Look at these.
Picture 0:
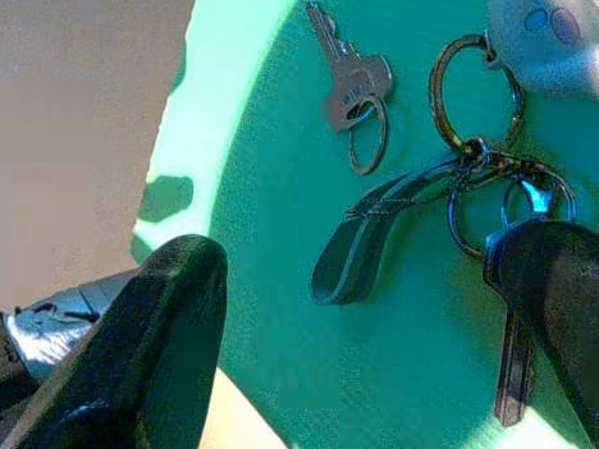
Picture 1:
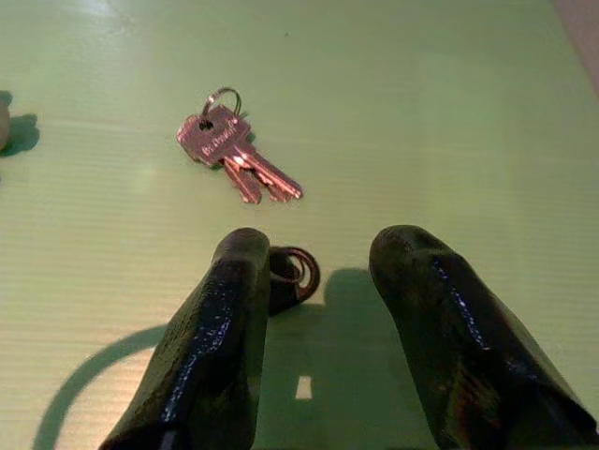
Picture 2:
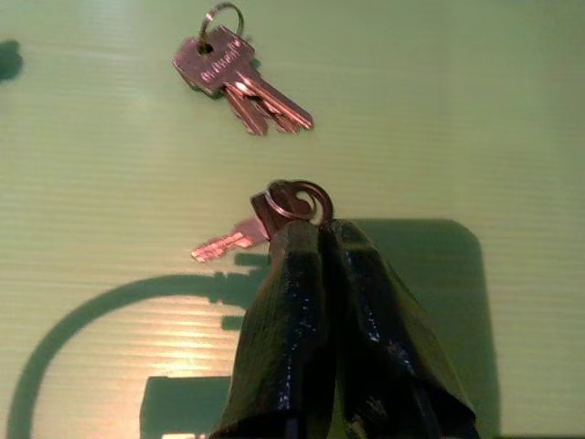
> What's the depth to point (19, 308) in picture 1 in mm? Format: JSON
{"estimate_mm": 116}
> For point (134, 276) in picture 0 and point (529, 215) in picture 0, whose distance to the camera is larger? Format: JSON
{"estimate": "point (529, 215) in picture 0"}
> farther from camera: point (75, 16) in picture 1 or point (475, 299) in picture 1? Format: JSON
{"estimate": "point (75, 16) in picture 1"}
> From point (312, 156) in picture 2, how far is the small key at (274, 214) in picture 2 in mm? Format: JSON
{"estimate_mm": 24}
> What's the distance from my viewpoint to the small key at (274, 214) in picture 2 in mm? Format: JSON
{"estimate_mm": 113}
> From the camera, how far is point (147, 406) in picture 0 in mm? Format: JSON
{"estimate_mm": 64}
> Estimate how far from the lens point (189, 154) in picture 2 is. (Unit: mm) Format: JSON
{"estimate_mm": 121}
